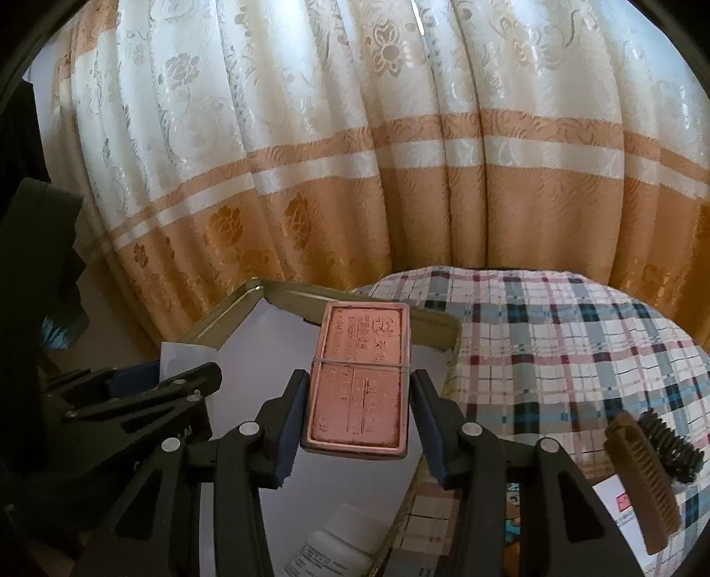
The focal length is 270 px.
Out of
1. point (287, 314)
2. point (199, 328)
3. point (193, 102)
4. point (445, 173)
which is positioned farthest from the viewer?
point (193, 102)

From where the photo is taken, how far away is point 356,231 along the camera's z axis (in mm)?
387

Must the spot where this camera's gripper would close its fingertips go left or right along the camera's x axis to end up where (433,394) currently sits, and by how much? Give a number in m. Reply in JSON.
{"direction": "right", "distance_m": 0.027}

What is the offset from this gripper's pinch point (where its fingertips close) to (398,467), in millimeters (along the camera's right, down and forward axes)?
(22, 58, 9)

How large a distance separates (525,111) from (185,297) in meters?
0.880

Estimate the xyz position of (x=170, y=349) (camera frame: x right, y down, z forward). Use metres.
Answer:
(-0.125, 0.029, 0.149)

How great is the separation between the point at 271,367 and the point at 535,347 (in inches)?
8.76

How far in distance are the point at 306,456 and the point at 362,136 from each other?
1.078 feet

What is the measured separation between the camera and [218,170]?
1.340 ft

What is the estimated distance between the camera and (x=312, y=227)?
16.19 inches

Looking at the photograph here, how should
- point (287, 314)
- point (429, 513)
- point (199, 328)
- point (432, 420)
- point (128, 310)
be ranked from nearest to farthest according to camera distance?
point (432, 420) < point (429, 513) < point (199, 328) < point (287, 314) < point (128, 310)

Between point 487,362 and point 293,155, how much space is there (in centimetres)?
36.9

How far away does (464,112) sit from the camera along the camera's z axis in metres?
0.232

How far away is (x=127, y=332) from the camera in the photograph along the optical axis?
0.870m

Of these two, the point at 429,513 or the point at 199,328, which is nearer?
the point at 429,513

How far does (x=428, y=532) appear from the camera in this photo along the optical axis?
0.360 feet

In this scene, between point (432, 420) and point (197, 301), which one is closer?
point (432, 420)

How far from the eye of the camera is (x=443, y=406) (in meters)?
0.088

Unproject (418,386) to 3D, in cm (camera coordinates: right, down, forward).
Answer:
(2.4, 3.2, 10.2)

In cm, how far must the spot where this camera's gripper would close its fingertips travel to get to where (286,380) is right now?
9.7

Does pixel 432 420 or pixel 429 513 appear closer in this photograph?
pixel 432 420

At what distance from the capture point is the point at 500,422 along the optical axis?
15.5 centimetres

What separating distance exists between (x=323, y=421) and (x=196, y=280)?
1.992 ft

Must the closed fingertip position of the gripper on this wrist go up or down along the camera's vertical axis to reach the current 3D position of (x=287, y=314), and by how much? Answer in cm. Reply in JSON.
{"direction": "up", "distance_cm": 2.8}

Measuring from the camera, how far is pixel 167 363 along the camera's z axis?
5.70 inches

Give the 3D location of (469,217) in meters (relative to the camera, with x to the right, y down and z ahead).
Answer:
(0.138, -0.110, 0.307)

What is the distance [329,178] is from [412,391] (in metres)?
0.381
